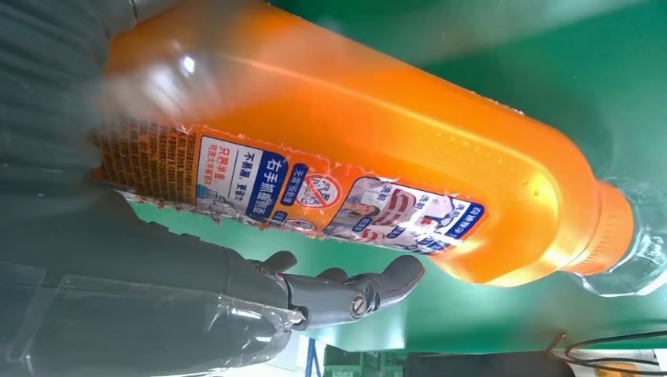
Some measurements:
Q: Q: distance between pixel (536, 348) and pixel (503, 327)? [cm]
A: 11.3 cm.
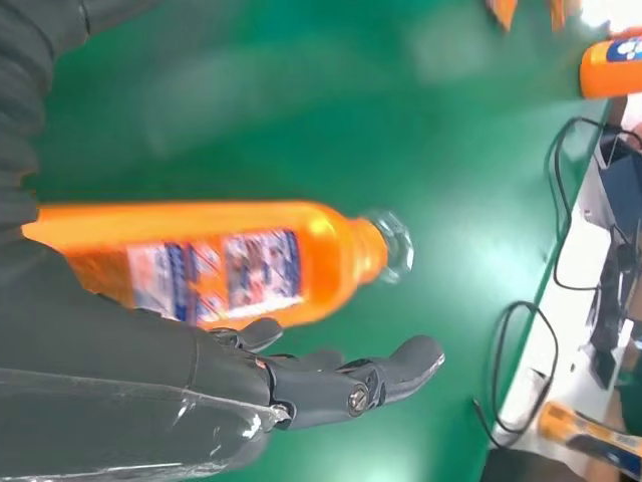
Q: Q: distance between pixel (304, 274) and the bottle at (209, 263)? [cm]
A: 6.4 cm.
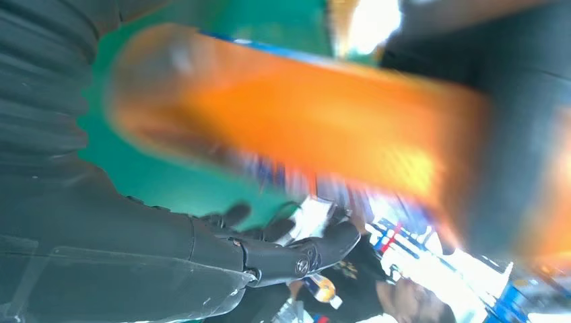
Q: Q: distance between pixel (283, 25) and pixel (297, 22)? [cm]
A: 2.9 cm.
